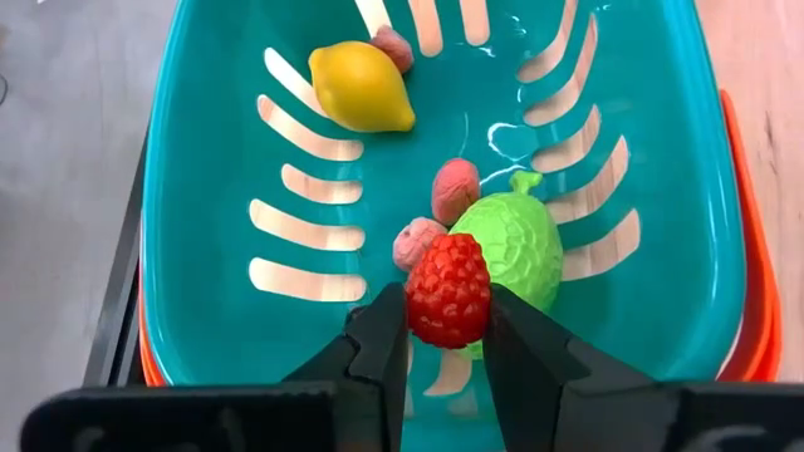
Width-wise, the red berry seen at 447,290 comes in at 2.0 cm.
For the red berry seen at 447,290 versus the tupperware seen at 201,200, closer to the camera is the red berry.
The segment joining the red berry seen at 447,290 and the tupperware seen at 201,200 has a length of 9.6 cm.
